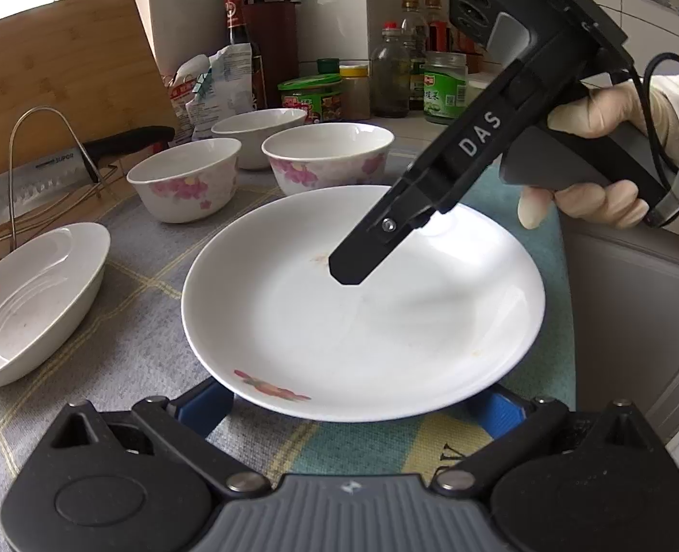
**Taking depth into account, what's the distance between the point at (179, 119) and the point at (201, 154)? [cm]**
18.7 centimetres

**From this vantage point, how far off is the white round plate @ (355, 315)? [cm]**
18.8 centimetres

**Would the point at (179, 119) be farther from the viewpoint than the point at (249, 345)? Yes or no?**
yes

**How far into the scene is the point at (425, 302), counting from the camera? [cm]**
19.2 centimetres

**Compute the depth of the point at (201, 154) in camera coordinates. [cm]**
33.3 centimetres

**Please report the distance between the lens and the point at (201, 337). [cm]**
14.7 centimetres

